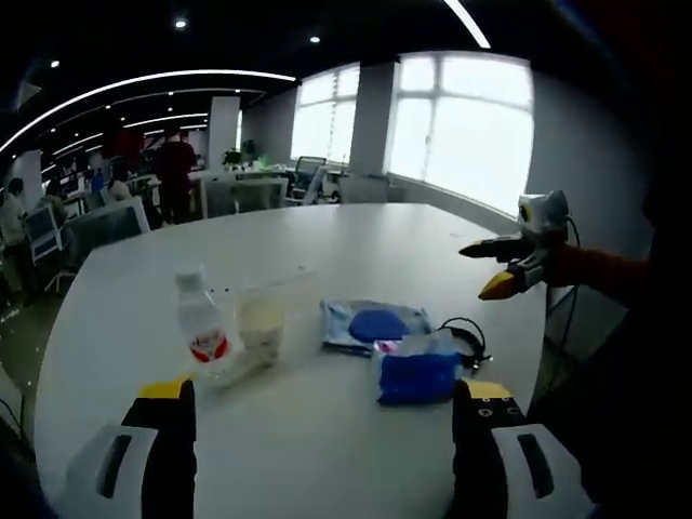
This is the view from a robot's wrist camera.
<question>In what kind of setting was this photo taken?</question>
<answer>An open-plan office</answer>
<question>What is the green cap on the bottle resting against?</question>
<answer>The bottle's cap is white, not green.</answer>
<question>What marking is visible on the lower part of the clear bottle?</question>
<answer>A red and white label</answer>
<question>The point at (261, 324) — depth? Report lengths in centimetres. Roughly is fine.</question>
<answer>29</answer>
